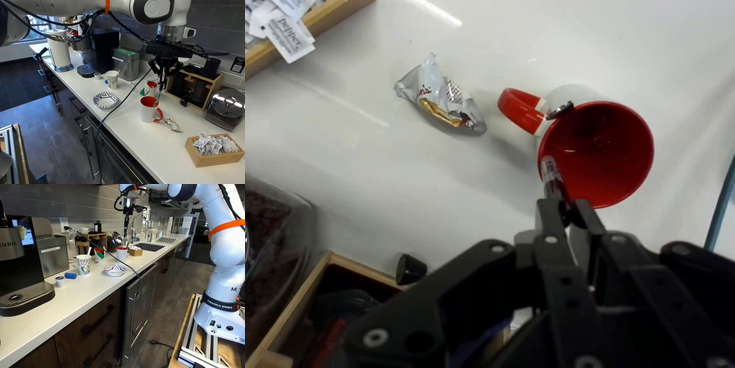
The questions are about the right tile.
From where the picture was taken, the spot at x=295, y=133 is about 405 mm away.
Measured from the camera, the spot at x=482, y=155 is 410 mm away.
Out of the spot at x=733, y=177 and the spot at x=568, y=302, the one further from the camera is the spot at x=733, y=177.
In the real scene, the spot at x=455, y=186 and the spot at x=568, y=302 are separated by 344 mm, point to point.
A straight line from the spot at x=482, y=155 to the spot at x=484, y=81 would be 79 mm long.
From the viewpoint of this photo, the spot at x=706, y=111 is 382 mm away.
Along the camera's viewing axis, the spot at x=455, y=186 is 427 mm out.
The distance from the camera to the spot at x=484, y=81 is 375 mm.
